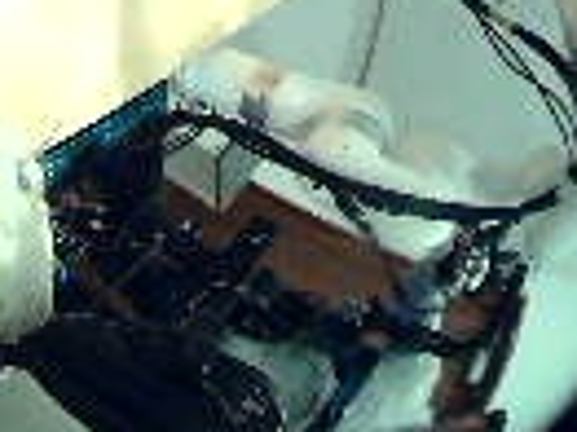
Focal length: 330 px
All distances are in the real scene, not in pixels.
The vector from pixel (138, 108) to pixel (160, 46) has a length of 13.2 cm.
From the camera's viewpoint, the closer of pixel (200, 68) and pixel (354, 24) is pixel (200, 68).
Of pixel (138, 108) and pixel (160, 46), the one with the larger depth is pixel (138, 108).
